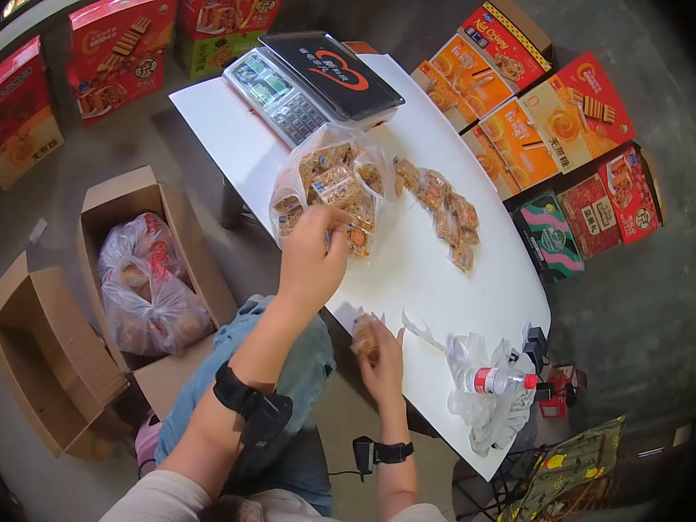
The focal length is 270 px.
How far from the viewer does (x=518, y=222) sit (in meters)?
1.227

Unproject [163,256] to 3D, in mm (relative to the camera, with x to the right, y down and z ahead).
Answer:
(-463, -9, 560)

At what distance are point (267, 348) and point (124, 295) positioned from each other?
0.404 meters

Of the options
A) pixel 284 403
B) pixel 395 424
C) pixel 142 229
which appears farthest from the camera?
pixel 142 229

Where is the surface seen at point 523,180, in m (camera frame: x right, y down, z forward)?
(0.871, -0.388, 1.071)

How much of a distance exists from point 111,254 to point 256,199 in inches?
17.14

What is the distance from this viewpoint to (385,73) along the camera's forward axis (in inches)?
36.31

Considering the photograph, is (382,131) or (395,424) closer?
(395,424)

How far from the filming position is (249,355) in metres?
0.245

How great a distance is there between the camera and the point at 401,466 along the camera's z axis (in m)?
0.339

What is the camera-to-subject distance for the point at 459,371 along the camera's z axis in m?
0.588

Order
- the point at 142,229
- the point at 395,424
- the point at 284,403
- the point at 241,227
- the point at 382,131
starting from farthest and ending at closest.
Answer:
1. the point at 241,227
2. the point at 382,131
3. the point at 142,229
4. the point at 395,424
5. the point at 284,403

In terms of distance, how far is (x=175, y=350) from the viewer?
1.527ft

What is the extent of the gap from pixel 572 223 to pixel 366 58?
1291 mm

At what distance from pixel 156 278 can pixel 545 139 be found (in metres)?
1.494

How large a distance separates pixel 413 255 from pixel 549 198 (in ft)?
3.315

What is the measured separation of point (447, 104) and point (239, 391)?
1411 mm

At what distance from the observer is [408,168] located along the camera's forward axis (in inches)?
25.09

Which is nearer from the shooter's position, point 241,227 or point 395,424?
point 395,424

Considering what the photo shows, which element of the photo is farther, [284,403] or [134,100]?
[134,100]

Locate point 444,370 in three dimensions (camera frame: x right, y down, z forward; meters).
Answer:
(0.233, 0.259, 0.570)

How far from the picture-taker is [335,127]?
0.444 meters

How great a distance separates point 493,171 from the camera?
1151mm
